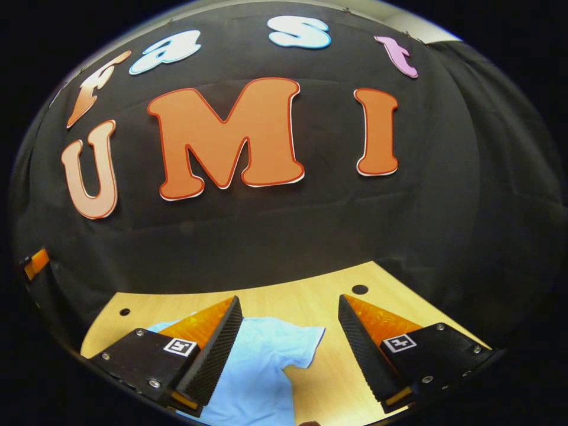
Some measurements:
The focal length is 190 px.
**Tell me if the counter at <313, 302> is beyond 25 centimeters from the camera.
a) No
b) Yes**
b

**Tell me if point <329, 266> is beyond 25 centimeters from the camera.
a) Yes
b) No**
a

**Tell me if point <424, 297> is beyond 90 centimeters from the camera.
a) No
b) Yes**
a

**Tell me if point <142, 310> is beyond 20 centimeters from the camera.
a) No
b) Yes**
b

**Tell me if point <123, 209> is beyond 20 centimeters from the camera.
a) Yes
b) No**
a

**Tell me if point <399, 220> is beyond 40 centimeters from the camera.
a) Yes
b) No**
a

